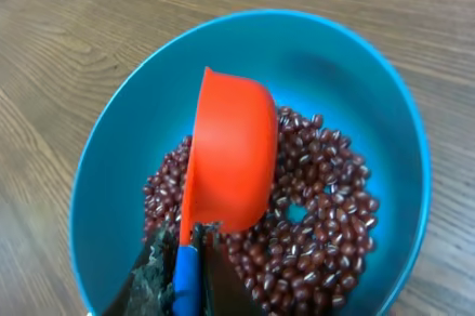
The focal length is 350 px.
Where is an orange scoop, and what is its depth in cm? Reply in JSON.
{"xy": [234, 135], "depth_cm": 11.4}
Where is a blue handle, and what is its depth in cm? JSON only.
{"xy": [188, 271], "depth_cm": 7.1}
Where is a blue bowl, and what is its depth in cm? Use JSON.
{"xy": [328, 76], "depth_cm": 18.1}
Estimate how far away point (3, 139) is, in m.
0.456
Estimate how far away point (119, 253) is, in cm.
18.9
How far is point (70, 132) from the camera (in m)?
0.390
